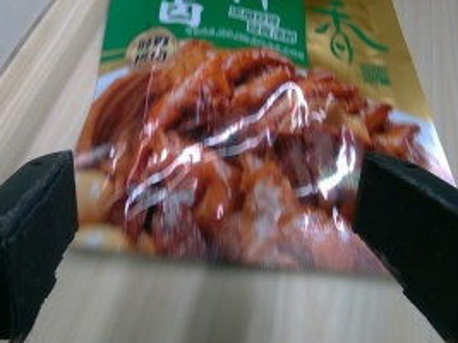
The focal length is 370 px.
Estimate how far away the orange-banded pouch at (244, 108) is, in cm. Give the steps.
Actual size ≈ 16.0 cm
Opposite edges: (91, 108), (427, 108)
Size in pixels = 427 - 91 = 336 px
Distance from the camera = focal length * actual size / size in pixels = 370 * 16.0 / 336 = 17.6 cm
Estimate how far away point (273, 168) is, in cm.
15.3
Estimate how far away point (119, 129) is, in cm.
15.5
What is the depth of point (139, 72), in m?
0.169
